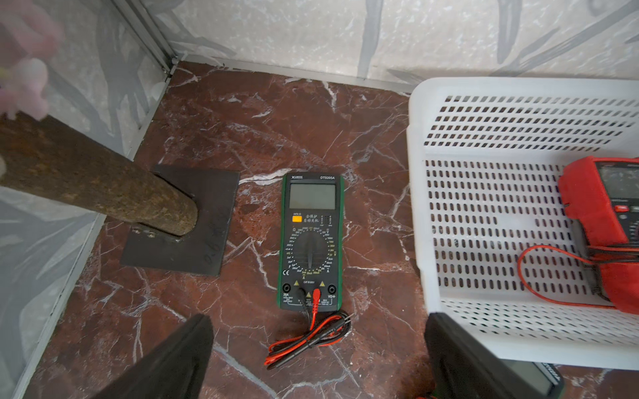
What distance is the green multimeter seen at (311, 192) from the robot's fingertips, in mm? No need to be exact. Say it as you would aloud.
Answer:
Two hundred twenty-three millimetres
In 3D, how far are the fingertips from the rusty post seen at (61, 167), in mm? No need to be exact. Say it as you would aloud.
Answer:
One hundred ninety-six millimetres
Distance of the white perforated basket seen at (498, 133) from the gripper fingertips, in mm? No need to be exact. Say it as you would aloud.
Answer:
Three hundred fifty-seven millimetres
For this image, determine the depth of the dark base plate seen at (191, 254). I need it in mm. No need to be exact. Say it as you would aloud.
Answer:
Three hundred ten millimetres
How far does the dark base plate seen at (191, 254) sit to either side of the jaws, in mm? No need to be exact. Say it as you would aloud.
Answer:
One hundred seventy-four millimetres left
